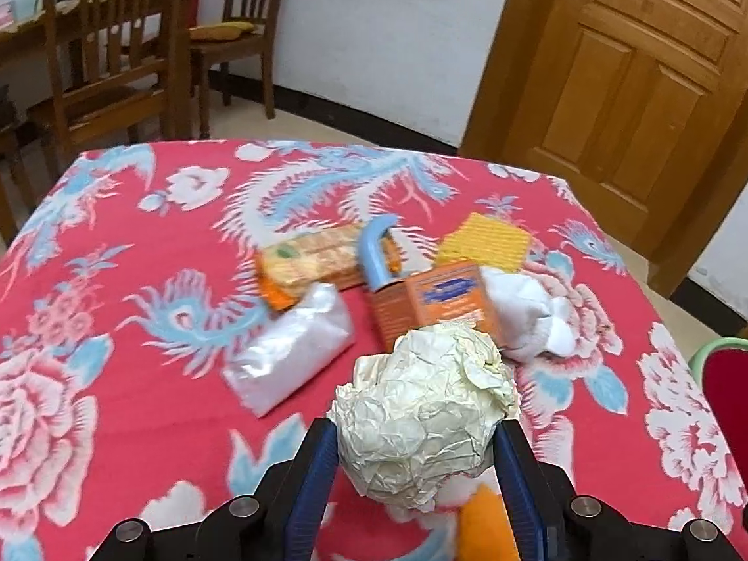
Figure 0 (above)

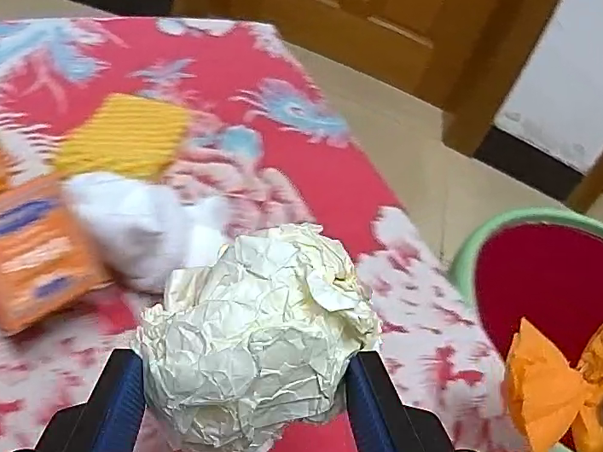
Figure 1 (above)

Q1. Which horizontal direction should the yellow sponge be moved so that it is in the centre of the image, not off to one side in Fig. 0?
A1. Left

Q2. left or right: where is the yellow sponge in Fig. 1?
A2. Left

